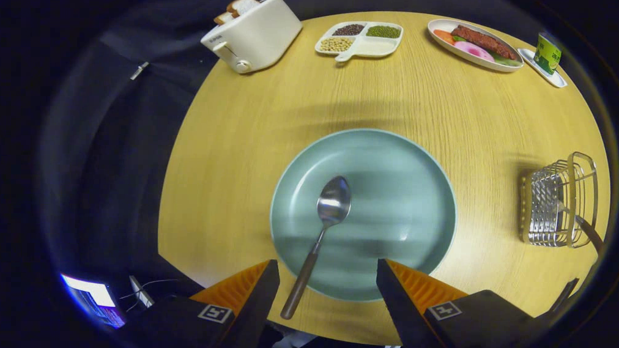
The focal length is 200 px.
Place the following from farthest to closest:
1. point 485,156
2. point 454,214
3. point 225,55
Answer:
1. point 225,55
2. point 485,156
3. point 454,214

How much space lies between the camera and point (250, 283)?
10.2cm

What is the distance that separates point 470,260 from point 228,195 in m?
0.361

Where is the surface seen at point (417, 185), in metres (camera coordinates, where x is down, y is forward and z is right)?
(0.012, 0.195, 0.117)

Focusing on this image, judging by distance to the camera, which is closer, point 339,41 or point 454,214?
point 454,214

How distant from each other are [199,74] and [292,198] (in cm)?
88.2

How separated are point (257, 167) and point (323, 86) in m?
0.184

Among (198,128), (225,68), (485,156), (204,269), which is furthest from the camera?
(225,68)

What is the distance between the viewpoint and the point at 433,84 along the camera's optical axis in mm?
229

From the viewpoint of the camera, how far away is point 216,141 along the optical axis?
14.63 inches

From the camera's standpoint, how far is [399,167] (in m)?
0.208

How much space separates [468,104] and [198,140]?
0.516 m

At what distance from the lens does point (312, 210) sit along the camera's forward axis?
0.239 m

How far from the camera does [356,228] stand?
214 millimetres

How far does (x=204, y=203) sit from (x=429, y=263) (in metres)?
0.368

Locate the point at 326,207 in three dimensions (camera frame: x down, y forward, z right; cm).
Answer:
(4.4, 22.5, 2.0)

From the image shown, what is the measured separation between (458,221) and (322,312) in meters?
0.214

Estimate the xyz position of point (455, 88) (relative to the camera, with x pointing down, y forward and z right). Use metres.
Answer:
(-0.153, 0.212, 0.210)

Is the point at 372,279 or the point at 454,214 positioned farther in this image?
the point at 372,279

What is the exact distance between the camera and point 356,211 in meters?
0.219

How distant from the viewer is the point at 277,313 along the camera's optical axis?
0.729 feet

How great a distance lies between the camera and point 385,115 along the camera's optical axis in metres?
0.246

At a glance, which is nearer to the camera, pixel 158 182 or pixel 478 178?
pixel 478 178
